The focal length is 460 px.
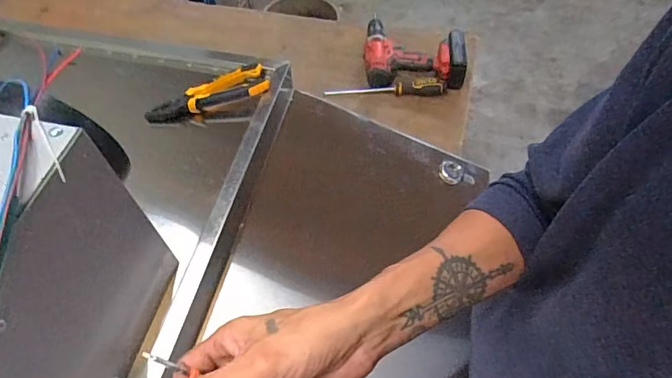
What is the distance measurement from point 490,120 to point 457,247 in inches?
63.04

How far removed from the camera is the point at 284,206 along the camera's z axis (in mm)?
644

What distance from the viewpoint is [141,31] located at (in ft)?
3.56

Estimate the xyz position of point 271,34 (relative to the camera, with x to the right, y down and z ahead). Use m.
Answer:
(-0.149, -0.359, 1.076)

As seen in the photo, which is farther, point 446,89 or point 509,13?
point 509,13

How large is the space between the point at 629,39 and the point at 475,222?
7.215 ft

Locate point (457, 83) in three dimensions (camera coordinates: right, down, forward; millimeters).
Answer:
(248, -215, 943)

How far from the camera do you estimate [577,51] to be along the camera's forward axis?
2.07 m

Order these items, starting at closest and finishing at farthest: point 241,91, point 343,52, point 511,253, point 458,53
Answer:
point 511,253 < point 241,91 < point 458,53 < point 343,52

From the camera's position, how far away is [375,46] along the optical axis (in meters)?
0.98

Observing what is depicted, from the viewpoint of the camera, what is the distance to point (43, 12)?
1124 mm

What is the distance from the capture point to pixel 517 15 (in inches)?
85.60

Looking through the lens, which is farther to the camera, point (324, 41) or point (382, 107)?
point (324, 41)

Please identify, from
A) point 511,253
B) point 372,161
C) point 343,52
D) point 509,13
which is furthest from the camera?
point 509,13

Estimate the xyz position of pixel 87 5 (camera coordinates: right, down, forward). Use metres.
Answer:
(-0.591, -0.436, 1.098)

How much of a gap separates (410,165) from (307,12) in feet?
4.63

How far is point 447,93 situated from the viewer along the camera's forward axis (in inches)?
37.48

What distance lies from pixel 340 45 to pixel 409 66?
196 millimetres

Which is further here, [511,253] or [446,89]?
[446,89]

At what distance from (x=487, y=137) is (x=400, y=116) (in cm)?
100.3

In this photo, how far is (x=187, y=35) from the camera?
1094mm

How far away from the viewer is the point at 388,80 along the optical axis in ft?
3.14

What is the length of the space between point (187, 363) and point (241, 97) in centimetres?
38.0
